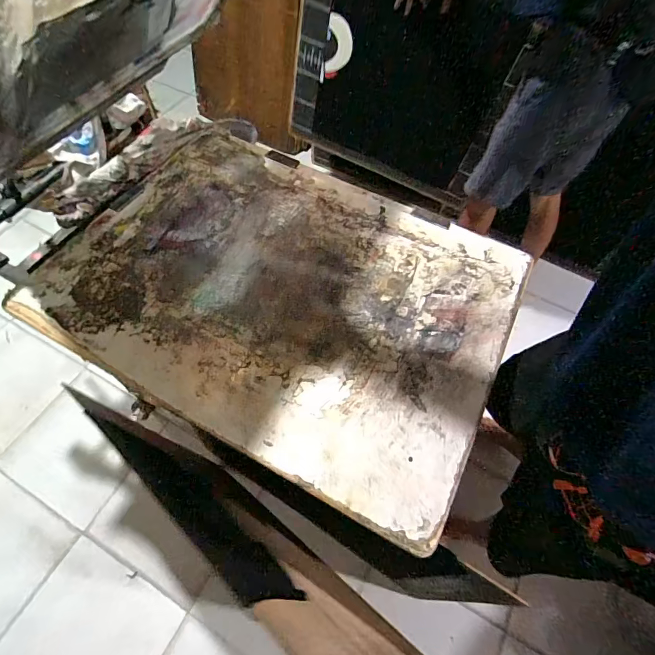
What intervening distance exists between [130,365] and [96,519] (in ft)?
2.783

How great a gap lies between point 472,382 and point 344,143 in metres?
1.244

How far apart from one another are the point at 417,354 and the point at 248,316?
30.2cm

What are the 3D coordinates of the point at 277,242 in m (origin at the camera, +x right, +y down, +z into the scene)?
(-0.099, -0.168, 0.757)

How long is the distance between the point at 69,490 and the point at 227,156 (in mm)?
1134

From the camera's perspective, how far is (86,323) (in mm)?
634

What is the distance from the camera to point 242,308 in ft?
2.214

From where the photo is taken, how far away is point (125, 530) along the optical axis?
111.3 cm

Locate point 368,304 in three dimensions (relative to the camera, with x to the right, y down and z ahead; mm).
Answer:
(74, -41, 692)

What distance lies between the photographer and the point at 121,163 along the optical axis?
31.20 inches

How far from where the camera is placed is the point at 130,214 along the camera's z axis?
0.769 metres

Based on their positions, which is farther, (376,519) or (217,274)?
(217,274)

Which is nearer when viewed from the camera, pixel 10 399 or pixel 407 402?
pixel 407 402

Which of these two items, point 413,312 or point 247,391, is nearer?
point 247,391

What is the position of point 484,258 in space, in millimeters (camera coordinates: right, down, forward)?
(316, -139, 773)

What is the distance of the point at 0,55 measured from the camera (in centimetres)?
38.7

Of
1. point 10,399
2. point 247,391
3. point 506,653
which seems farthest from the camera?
point 10,399

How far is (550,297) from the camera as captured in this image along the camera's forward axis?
1.667 m

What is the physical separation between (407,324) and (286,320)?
0.701 feet

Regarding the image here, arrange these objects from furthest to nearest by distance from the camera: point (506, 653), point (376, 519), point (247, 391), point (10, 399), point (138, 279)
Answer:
point (10, 399) > point (506, 653) > point (138, 279) > point (247, 391) > point (376, 519)

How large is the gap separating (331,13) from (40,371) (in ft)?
5.210

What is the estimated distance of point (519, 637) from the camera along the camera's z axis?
1066 mm

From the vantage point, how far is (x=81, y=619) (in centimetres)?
103.1
